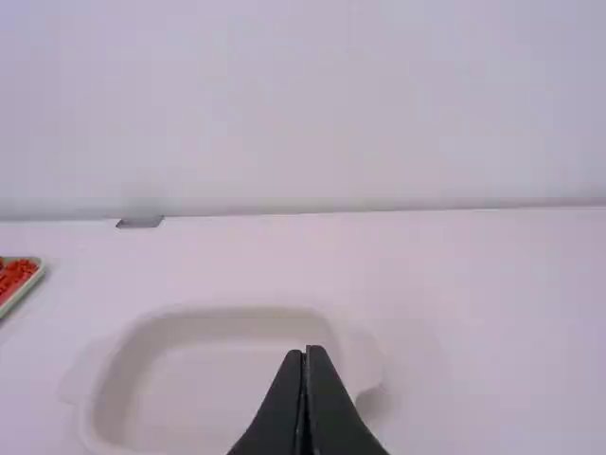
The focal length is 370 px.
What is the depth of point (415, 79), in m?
0.51
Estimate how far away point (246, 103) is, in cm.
51.7
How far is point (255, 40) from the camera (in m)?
0.48
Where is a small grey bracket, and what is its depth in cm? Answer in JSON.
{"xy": [137, 222], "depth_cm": 56.4}
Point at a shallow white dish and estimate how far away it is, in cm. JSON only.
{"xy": [177, 386], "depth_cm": 31.1}
